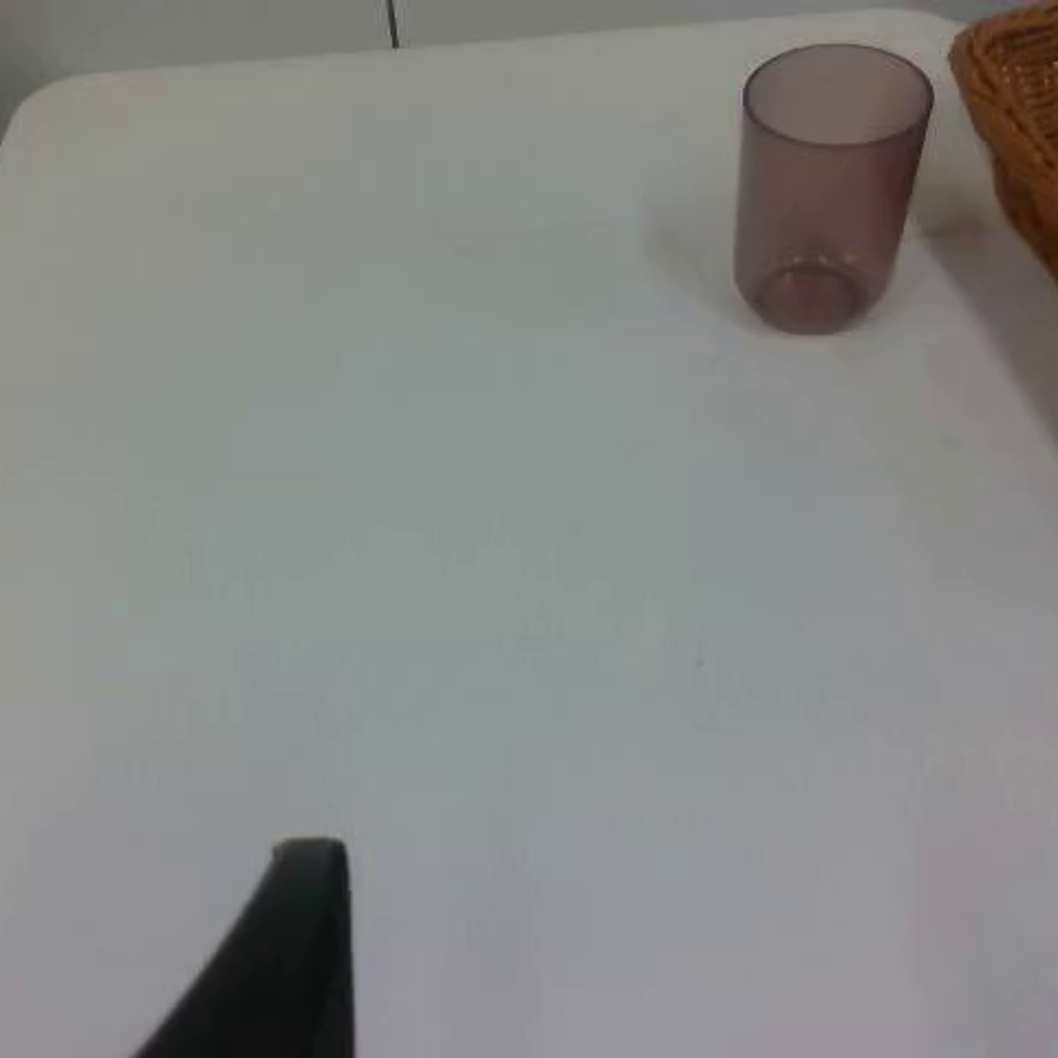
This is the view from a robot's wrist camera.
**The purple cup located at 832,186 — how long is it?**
about 11.1 centimeters

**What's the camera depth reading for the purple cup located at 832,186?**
about 50.8 centimeters

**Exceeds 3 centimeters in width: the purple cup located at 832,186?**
yes

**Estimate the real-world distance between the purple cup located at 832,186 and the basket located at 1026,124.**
about 9.1 centimeters

